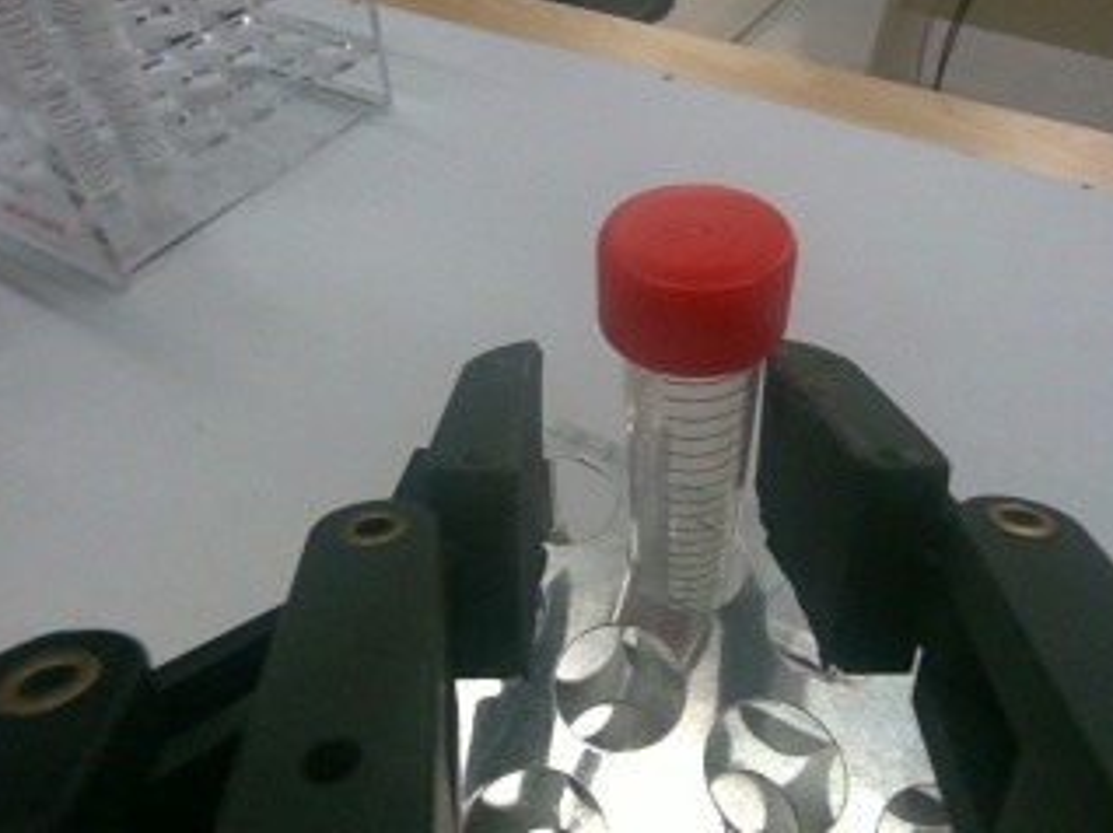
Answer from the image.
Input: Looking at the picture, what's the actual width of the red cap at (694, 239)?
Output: 1.7 centimetres
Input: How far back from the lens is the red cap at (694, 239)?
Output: 6.8 centimetres
